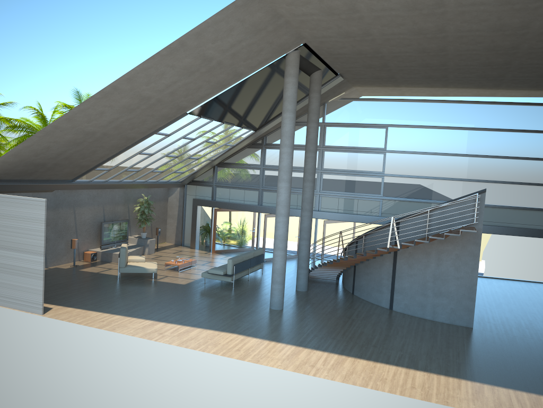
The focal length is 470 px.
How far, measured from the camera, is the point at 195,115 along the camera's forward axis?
45.5 ft

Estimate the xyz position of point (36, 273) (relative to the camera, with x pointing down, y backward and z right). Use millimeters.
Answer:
(1656, -11166, -5584)

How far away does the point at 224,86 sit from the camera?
12.8 meters

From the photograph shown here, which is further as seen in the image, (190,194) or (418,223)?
(190,194)

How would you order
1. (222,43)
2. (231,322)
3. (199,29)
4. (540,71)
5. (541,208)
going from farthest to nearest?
(541,208) > (540,71) > (231,322) > (222,43) > (199,29)

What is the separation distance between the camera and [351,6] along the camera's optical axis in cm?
939

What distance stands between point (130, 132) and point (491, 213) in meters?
12.8

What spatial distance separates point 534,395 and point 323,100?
1236 cm

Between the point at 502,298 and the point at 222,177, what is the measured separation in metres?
11.9

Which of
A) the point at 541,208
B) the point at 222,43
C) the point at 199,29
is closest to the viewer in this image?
the point at 199,29

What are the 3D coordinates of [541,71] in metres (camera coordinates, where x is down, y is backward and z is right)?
(-3.86, -13.78, 7.90)

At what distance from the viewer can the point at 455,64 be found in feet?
44.2

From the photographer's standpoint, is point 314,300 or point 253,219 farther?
point 253,219

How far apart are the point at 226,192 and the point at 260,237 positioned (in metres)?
6.48

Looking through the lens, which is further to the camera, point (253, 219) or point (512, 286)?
point (253, 219)

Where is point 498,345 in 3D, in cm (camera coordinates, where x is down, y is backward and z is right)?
(332, -1109, 536)

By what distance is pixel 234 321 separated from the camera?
38.1 ft

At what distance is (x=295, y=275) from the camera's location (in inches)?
674

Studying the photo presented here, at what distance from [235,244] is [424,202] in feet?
27.6

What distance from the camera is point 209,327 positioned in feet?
36.2

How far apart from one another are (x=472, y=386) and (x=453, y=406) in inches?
42.2

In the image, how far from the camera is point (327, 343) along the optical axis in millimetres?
10460

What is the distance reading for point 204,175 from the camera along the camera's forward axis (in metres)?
21.2
